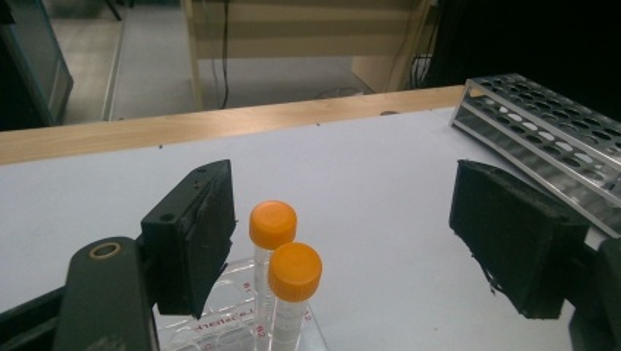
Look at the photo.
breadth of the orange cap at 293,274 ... 2.0 centimetres
